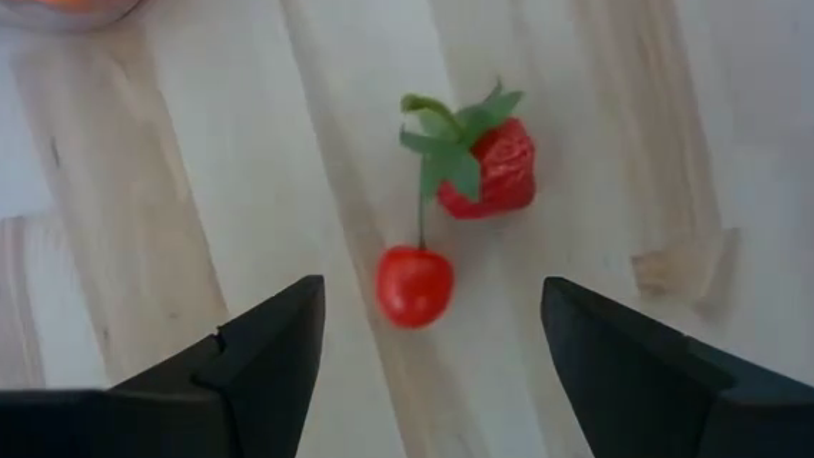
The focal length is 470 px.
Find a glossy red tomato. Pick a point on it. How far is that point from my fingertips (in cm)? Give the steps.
Where the fingertips would meet: at (436, 296), depth ≈ 11.0 cm
Glossy red tomato: at (415, 269), depth ≈ 13.5 cm
Ahead = object depth - fingertip depth = 13.5 - 11.0 = 2.5 cm
Right of the fingertips ≈ -0.4 cm
Down from the fingertips ≈ -0.3 cm
Total distance = √(ahead² + right² + down²) = √(2.5² + (-0.4)² + (-0.3)²) = 2.5 cm
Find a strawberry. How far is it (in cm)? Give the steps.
Position in the image: (477, 148)
Edge pixels: (422, 159), (533, 145)
Span in the image = √((533 - 422)² + (159 - 145)²) = 112 px
True span ≈ 3.0 cm
Distance = focal length × true span / span in the image = 470 × 3.0 / 112 = 12.6 cm
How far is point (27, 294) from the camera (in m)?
0.149
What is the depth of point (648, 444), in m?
0.070
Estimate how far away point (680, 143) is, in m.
0.154
